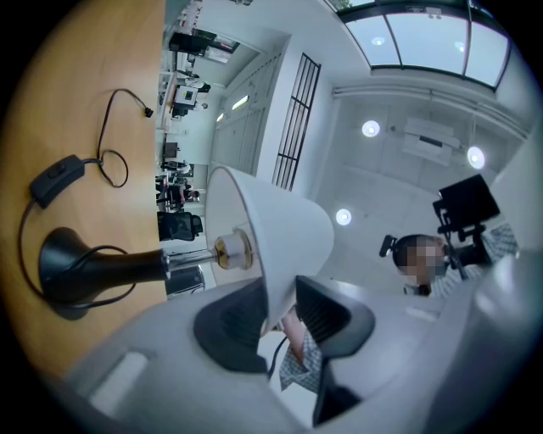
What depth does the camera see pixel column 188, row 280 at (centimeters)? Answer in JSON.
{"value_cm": 180}
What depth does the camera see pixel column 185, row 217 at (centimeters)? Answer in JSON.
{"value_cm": 167}
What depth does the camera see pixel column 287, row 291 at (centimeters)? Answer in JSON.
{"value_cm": 10}
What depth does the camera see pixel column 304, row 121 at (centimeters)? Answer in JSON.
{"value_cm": 301}
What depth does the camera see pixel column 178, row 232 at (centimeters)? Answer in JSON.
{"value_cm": 151}
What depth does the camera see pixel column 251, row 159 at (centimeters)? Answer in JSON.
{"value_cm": 308}
